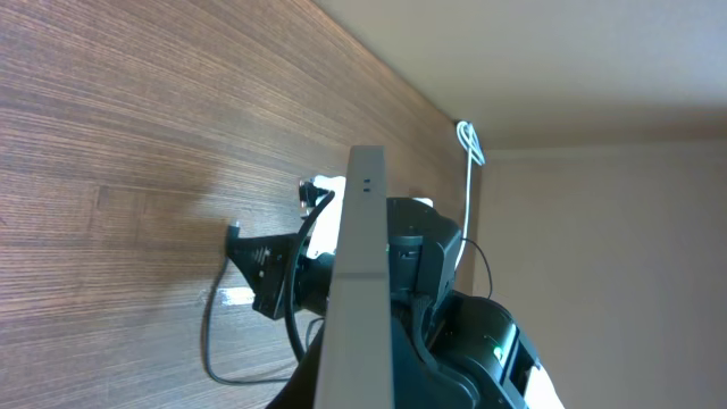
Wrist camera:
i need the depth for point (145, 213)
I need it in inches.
Its depth is about 13 inches.
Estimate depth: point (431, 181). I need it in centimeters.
I'd estimate 80 centimeters.
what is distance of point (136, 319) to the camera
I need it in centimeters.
Somewhere near 32 centimeters.
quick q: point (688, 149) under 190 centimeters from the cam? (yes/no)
yes
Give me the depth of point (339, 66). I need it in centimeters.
It's about 53 centimeters away.
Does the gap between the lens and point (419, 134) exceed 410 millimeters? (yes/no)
yes
